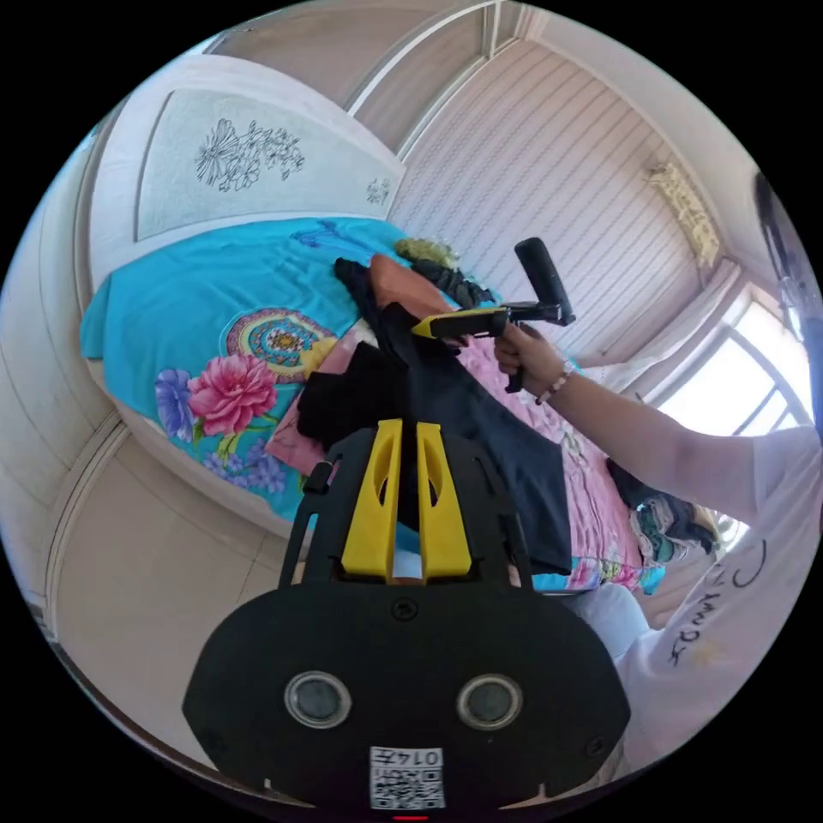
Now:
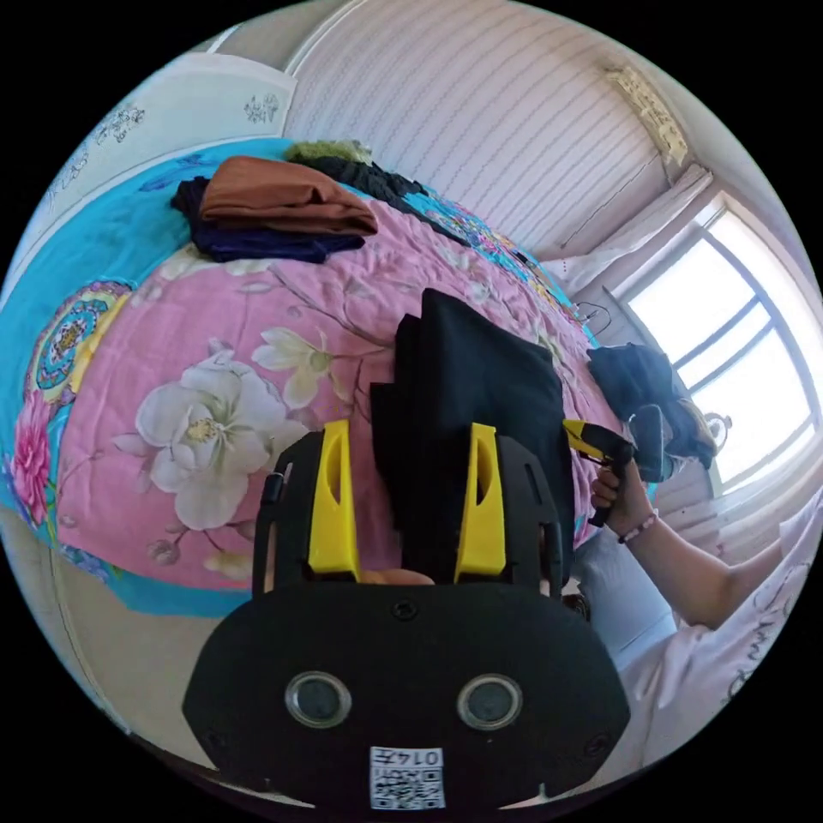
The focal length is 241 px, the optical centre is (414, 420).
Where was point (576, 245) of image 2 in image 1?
[615, 353]
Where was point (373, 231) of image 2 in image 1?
[467, 345]
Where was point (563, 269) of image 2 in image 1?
[601, 376]
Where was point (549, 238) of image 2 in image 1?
[592, 346]
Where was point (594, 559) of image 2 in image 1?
[588, 607]
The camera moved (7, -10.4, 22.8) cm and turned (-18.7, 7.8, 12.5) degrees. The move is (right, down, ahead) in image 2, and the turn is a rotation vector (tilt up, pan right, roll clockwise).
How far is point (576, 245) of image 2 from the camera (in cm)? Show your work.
Match in image 1: (615, 353)
Lens distortion: too large to triangulate
Depth ~ 172.1 cm
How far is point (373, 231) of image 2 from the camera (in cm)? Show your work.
Match in image 1: (467, 345)
Lens distortion: too large to triangulate
Depth ~ 36.3 cm
